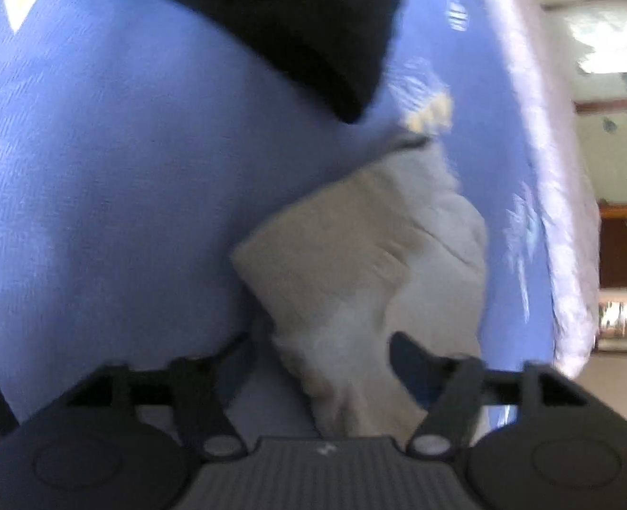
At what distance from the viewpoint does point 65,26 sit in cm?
7.6

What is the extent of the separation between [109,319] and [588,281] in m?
1.287

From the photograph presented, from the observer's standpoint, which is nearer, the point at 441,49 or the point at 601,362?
the point at 441,49

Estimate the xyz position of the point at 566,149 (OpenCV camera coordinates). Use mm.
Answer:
(683, -288, 752)

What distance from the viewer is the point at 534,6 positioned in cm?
75.8

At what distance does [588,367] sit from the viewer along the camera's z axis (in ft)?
5.896

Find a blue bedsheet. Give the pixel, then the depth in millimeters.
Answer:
[104,192], 95 millimeters

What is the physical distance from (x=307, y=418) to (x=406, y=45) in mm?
275

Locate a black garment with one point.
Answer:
[294,12]

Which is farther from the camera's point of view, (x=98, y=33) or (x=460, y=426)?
(x=98, y=33)

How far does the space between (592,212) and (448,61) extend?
125.2 centimetres

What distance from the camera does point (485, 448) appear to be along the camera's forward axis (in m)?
0.055

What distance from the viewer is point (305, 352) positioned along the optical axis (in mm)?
133

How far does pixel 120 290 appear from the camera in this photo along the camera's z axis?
0.099 meters

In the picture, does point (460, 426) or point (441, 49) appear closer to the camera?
point (460, 426)

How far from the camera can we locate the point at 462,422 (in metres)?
0.063

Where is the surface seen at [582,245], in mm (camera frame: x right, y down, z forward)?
(834, -32, 872)

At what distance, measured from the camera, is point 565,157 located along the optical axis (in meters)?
0.720

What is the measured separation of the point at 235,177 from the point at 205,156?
15 mm
